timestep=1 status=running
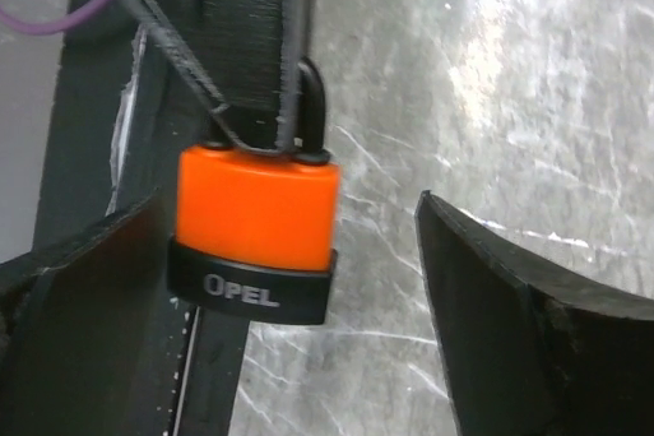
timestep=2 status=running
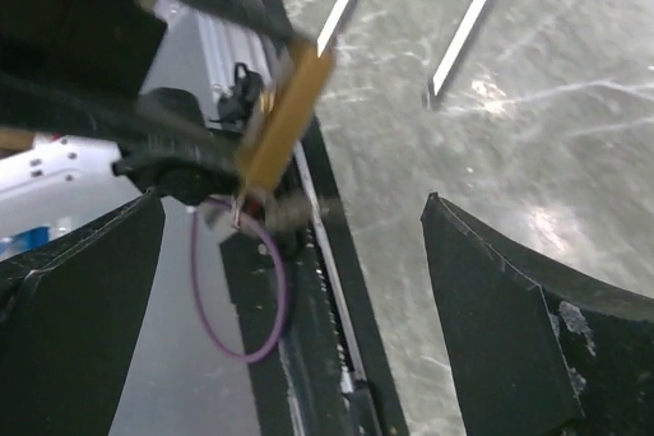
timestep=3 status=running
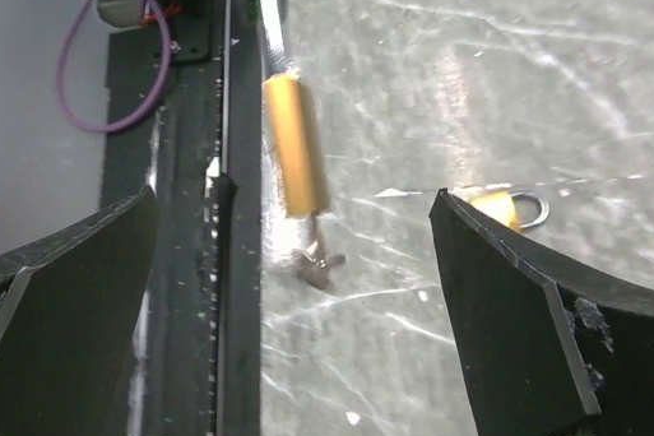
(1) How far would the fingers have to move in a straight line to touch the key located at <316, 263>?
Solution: Approximately 28.6 cm
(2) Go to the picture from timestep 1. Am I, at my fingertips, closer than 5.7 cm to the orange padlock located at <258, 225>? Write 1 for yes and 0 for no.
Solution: 1
